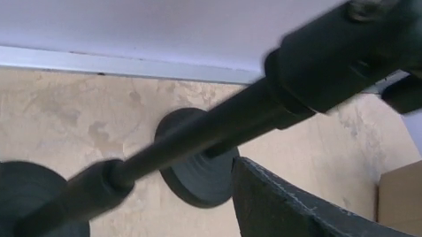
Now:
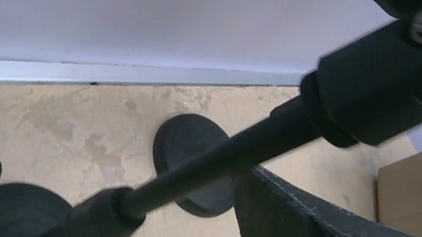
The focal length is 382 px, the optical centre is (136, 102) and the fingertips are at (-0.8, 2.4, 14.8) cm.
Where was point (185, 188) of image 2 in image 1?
[168, 156]
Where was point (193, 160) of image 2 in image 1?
[175, 132]
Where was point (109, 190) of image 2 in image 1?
[101, 162]
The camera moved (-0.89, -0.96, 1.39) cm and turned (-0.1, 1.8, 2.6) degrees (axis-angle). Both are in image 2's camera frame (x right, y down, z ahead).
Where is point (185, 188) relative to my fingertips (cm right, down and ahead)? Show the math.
Same point in image 1: (168, 156)
Lens distortion: small
With the camera's turn undone = (168, 156) rotated by (0.1, -1.8, -2.6) degrees = (158, 154)
Disparity in y = 154 - 188 = -34 px
Pixels from centre = 154 - 102 = 52 px
Depth = (focal length · move down - pixels from centre · move ahead) / disparity = (382 · (-0.96) - 52 · 1.39) / (-34) = (-366.72 - 72.28) / (-34) = -439 / (-34) = 12.9 cm
Right of the camera = (x - centre x) · depth / focal length = (185 - 136) · 12.9 / 382 = 1.7 cm
Down from the camera = (y - centre y) · depth / focal length = (188 - 102) · 12.9 / 382 = 2.9 cm
From the fingertips = (right, down, depth) - fingertips = (1.7, 2.9, 12.9) - (-0.8, 2.4, 14.8) = (2.5, 0.5, -1.9) cm
Would closing now pinch that exact spot? maybe
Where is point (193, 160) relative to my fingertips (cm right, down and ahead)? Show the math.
Same point in image 1: (175, 132)
Lens distortion: small
With the camera's turn undone = (175, 132) rotated by (0.1, -1.8, -2.6) degrees = (164, 130)
Disparity in y = 130 - 160 = -30 px
Pixels from centre = 130 - 102 = 28 px
Depth = (focal length · move down - pixels from centre · move ahead) / disparity = (382 · (-0.96) - 28 · 1.39) / (-30) = (-366.72 - 38.92) / (-30) = -405.64 / (-30) = 13.5 cm
Right of the camera = (x - centre x) · depth / focal length = (193 - 136) · 13.5 / 382 = 2.0 cm
Down from the camera = (y - centre y) · depth / focal length = (160 - 102) · 13.5 / 382 = 2.0 cm
From the fingertips = (right, down, depth) - fingertips = (2.0, 2.0, 13.5) - (-0.8, 2.4, 14.8) = (2.8, -0.4, -1.3) cm
Would closing now pinch that exact spot? maybe
